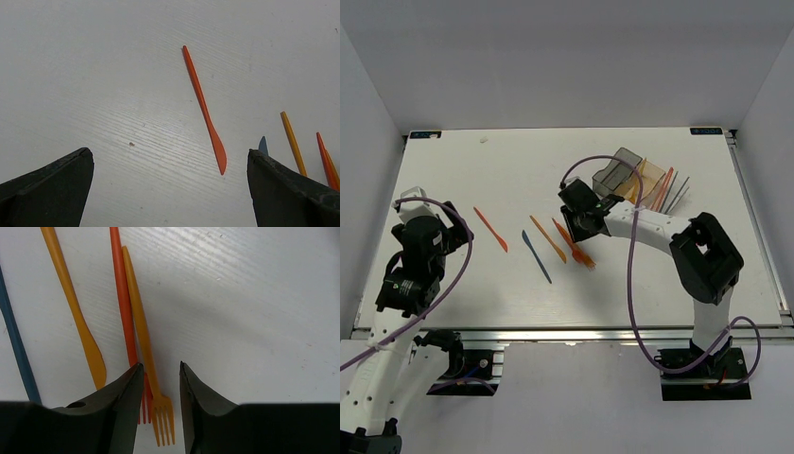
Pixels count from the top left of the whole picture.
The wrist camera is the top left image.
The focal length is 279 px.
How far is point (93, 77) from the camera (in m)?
0.363
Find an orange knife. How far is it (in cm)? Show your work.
Pixel: (204, 108)
Edges: (186, 46), (225, 170)
Size in pixels = sqrt((225 - 186)^2 + (170 - 46)^2) = 130 px
Physical size ≈ 18.4 cm
Distance = focal length * physical size / size in pixels = 279 * 18.4 / 130 = 39.5 cm
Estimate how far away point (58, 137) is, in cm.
33.6
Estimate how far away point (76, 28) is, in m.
0.374
